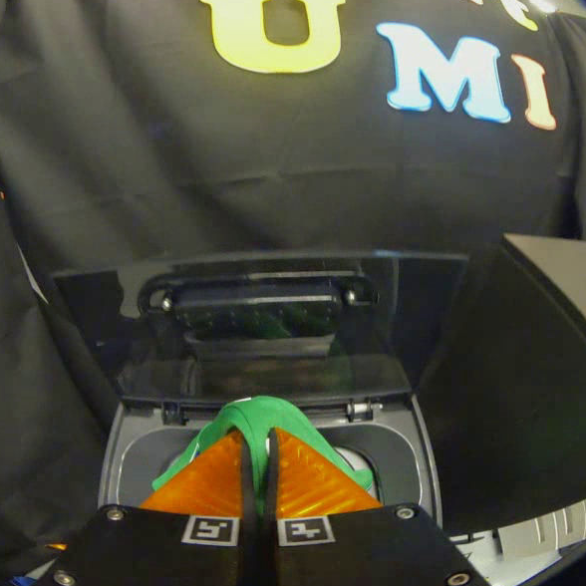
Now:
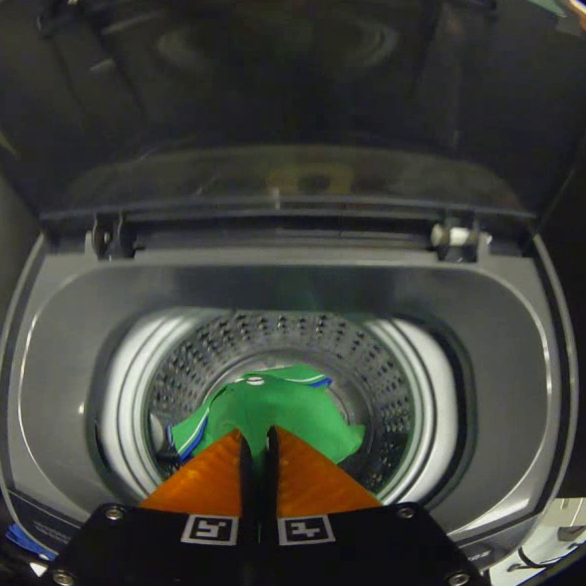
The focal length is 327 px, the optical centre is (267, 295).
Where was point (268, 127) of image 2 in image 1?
[260, 371]
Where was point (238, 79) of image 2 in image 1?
[247, 353]
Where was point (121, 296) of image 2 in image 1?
[176, 445]
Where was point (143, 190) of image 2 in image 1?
[191, 391]
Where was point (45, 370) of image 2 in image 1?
[131, 484]
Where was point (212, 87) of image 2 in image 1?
[234, 355]
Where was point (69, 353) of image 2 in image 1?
[145, 475]
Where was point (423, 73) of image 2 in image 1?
[335, 344]
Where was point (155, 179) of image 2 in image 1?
[199, 388]
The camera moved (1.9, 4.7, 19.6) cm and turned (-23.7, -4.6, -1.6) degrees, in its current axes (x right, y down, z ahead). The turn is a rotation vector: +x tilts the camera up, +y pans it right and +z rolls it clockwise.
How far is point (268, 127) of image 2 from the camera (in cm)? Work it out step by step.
Same point in image 1: (260, 371)
Lens distortion: too large to triangulate
Depth ≈ 14.4 cm
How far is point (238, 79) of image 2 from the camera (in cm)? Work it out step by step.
Same point in image 1: (247, 353)
Lens distortion: too large to triangulate
Depth ≈ 11.8 cm
